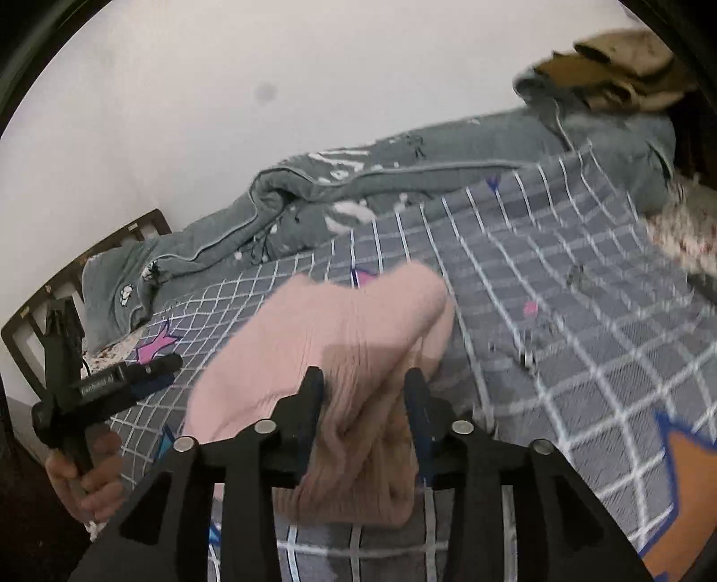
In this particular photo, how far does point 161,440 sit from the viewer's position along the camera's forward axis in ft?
0.73

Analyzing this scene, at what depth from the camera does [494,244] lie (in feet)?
1.11

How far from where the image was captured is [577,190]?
12.57 inches

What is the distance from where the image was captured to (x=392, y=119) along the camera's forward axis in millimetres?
700

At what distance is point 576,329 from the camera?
0.572 feet

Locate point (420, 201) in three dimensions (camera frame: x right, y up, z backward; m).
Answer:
(0.100, 0.183, -0.456)

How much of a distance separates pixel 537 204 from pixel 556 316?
0.826ft

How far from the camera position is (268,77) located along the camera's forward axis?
660 mm

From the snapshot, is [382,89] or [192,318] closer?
[192,318]

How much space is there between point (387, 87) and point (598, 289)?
0.80 metres

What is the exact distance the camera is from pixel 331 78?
0.65 m

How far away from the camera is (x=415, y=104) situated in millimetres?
656

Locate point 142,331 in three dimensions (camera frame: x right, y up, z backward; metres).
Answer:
(-0.644, -0.078, -0.609)

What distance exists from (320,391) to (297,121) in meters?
0.94

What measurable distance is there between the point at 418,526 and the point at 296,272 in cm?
45.4

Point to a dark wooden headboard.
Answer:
[27, 318]

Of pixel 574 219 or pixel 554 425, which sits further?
pixel 574 219

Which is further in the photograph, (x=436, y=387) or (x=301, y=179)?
(x=301, y=179)

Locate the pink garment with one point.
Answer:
(336, 323)
